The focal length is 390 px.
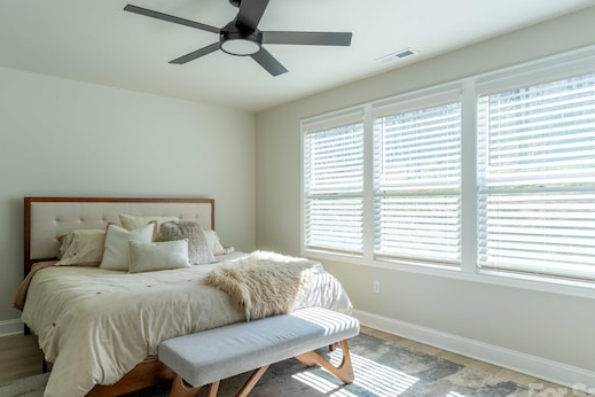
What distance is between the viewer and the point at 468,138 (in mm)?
3204

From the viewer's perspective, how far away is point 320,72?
12.4 feet

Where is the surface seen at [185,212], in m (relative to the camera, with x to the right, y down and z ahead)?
(-1.32, 0.17, 4.44)

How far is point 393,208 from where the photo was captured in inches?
148

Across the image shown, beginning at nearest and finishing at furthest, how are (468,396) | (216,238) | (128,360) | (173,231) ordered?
(128,360) < (468,396) < (173,231) < (216,238)

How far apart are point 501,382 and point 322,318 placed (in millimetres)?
1304

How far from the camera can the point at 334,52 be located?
3.25 m

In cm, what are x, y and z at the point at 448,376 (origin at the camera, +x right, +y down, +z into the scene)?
(106, 126, 275)

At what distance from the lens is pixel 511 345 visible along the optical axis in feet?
9.56

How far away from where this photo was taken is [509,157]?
2988 millimetres

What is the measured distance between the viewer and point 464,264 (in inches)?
126

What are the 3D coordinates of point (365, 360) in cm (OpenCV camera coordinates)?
(52, 126, 301)

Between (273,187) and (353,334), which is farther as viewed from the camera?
(273,187)

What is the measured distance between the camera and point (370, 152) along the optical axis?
12.9 feet

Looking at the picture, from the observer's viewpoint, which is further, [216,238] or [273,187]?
[273,187]

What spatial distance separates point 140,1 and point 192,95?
6.85 feet

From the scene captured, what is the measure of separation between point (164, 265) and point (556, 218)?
2.94 m

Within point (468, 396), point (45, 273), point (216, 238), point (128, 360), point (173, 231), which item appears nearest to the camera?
point (128, 360)

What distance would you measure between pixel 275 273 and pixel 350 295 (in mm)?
1632

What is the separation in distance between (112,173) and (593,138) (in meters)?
4.22

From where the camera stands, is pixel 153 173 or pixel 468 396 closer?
pixel 468 396

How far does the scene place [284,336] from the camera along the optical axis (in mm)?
2212

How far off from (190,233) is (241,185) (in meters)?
1.75
